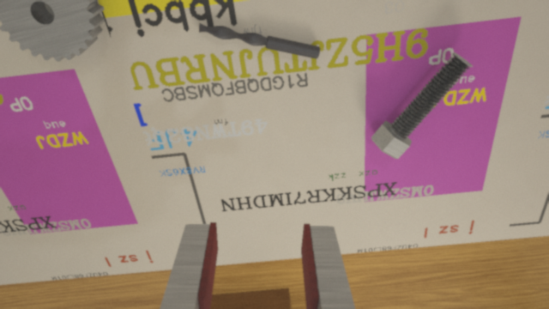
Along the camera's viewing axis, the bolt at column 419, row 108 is 276 mm out.
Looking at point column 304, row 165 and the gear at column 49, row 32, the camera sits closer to the gear at column 49, row 32.
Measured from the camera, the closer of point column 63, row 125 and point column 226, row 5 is point column 226, row 5.
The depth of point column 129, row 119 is 298 mm.
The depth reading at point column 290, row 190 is 337 mm.
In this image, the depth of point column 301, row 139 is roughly 310 mm.
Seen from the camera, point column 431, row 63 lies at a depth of 277 mm.
